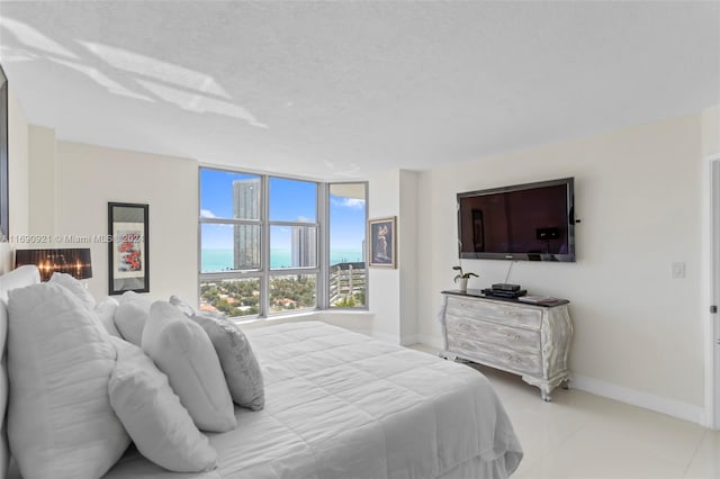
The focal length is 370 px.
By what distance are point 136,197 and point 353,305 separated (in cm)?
317

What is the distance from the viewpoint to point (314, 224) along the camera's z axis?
5629mm

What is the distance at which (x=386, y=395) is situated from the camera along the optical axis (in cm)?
173

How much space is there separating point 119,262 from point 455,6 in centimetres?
385

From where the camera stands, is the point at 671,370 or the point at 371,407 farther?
the point at 671,370

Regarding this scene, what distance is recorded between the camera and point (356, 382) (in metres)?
1.87

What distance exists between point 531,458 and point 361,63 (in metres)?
2.65

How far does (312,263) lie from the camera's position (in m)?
5.66

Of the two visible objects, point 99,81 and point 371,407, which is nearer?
point 371,407

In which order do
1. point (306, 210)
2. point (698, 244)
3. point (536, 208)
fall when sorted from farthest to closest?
point (306, 210), point (536, 208), point (698, 244)

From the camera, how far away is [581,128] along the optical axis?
3.29 m

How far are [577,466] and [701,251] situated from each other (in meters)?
1.90

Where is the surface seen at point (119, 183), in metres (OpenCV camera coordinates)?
(-2.47, -0.57, 3.85)

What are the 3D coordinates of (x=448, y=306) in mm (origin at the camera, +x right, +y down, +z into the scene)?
(986, 747, 4176)

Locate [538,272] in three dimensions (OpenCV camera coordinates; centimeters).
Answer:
(186, 35, 390)

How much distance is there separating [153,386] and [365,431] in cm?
78

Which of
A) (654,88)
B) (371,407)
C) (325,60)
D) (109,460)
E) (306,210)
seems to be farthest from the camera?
(306,210)

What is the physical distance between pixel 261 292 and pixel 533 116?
3.90 metres

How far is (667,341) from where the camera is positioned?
120 inches

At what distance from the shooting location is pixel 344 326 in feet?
17.8

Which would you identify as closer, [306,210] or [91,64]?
[91,64]

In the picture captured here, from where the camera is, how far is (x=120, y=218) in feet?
12.6

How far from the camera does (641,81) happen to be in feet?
7.67
